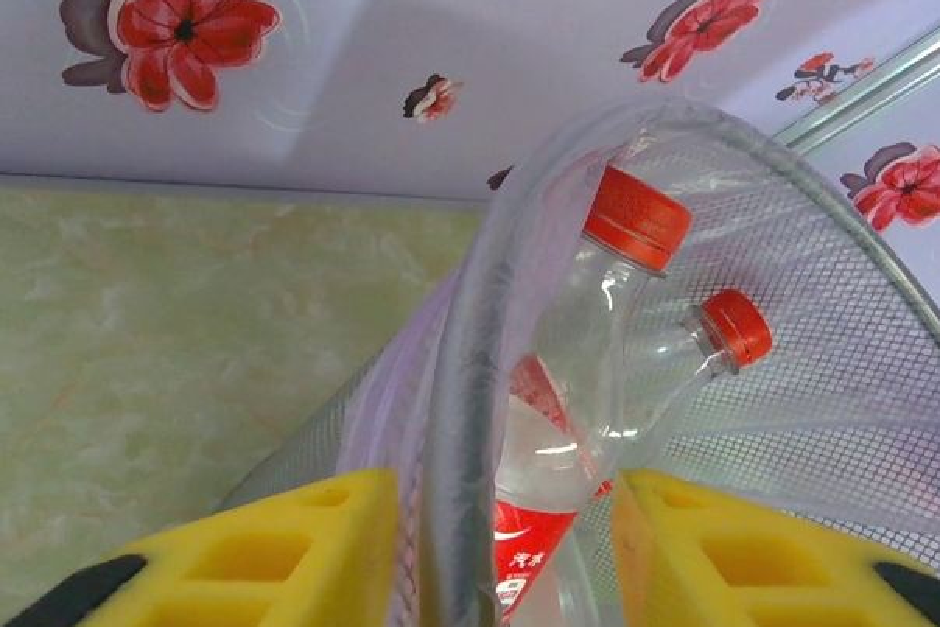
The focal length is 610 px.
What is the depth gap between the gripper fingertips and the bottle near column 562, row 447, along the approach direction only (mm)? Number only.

47

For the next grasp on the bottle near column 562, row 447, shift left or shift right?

right

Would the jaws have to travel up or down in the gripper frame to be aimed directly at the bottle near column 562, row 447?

down

